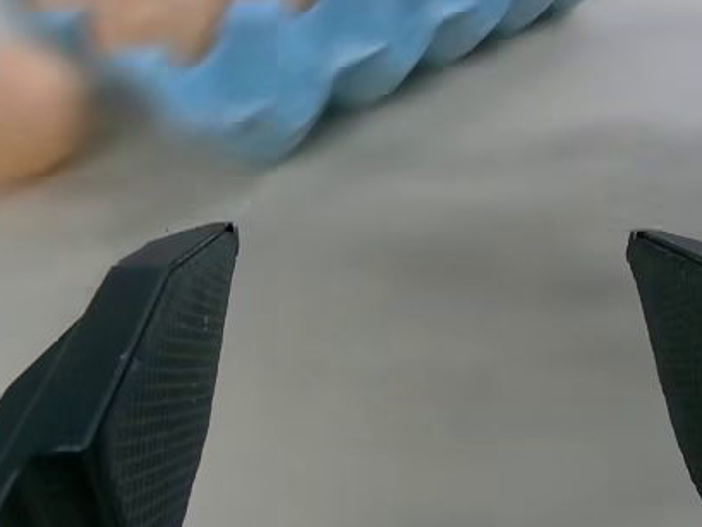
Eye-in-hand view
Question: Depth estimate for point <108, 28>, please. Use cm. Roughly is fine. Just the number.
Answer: 22

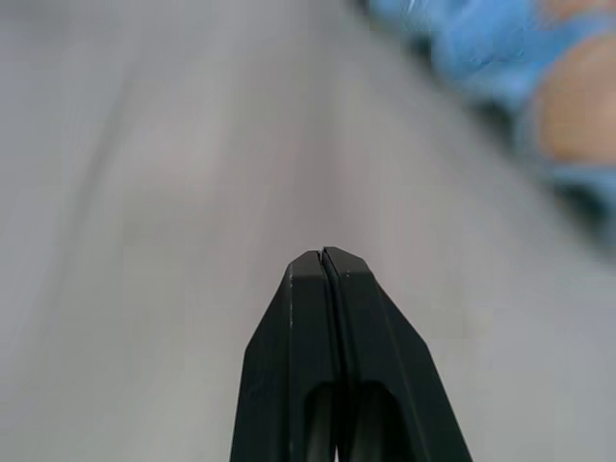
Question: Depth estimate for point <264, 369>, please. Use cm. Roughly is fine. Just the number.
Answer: 6

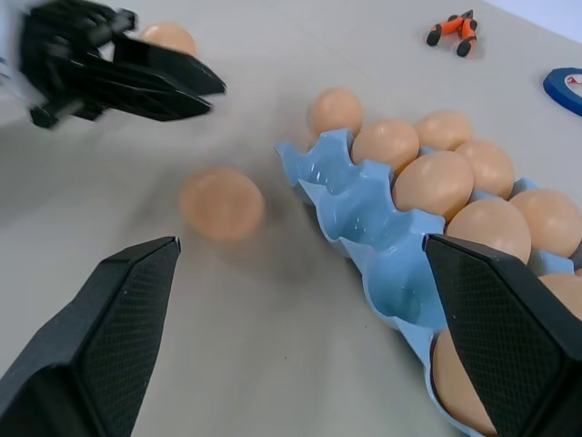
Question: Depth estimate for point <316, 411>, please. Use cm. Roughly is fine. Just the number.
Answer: 16

